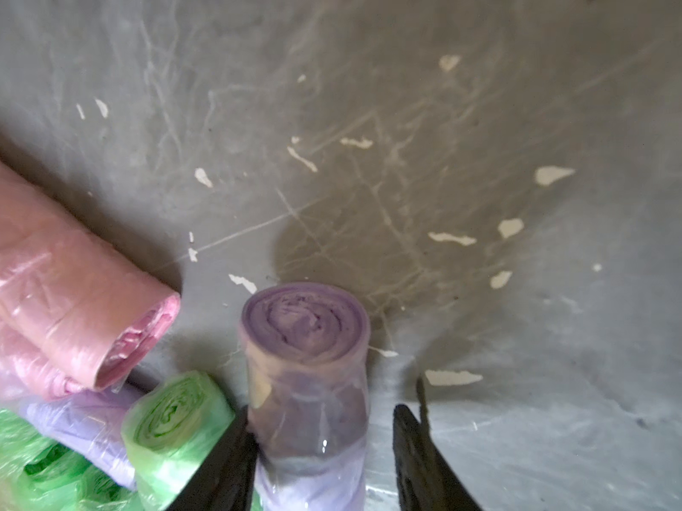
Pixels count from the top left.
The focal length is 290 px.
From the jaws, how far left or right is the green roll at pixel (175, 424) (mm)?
55 millimeters to the left.
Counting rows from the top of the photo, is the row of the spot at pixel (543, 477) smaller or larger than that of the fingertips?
Larger.
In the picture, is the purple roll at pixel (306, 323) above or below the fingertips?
Above.
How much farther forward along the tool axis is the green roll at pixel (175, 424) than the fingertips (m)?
Around 0.007 meters.
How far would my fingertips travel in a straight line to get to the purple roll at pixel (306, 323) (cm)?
Around 3.8 centimeters.
